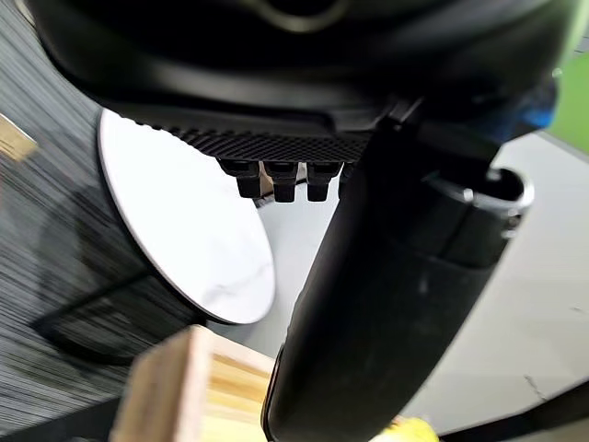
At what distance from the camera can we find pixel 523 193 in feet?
0.147

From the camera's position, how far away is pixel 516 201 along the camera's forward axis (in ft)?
0.144

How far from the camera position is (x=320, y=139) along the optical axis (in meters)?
0.067

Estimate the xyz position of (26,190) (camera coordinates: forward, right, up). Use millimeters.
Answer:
(755, -777, 117)

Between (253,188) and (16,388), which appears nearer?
(253,188)

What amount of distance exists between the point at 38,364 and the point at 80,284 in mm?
224

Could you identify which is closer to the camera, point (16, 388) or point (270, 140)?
point (270, 140)

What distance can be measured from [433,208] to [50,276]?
99.1cm

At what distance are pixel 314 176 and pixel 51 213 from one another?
0.993m

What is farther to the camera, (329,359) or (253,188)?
(253,188)

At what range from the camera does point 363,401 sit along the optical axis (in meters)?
0.065

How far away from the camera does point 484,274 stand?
4.8 cm

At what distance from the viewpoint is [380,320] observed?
53 millimetres

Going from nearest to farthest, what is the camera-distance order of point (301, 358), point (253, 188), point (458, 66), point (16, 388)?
point (458, 66) < point (301, 358) < point (253, 188) < point (16, 388)

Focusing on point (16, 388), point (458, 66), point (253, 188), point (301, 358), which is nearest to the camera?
point (458, 66)

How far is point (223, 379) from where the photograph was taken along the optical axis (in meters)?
0.221

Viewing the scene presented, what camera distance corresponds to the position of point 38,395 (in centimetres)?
61.6

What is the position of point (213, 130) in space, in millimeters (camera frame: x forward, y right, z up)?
(63, -22, 23)

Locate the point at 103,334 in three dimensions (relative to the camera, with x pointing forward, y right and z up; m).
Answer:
(0.798, -0.591, -0.292)

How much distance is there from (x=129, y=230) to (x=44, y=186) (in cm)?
54.4

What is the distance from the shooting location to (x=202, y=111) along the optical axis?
53 millimetres

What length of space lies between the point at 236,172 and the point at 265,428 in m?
0.107

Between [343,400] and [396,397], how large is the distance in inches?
0.47
